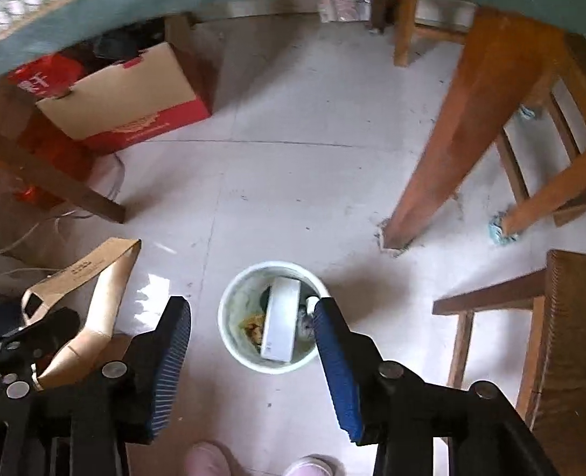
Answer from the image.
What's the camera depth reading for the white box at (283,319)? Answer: 54.8 centimetres from the camera.
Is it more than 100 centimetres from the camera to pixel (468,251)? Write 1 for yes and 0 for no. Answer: 0
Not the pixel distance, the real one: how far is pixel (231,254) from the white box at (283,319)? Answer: Around 23.1 centimetres, point to point.
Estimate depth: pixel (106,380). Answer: The depth is 6.9 centimetres.
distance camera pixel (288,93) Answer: Close to 80.4 centimetres.
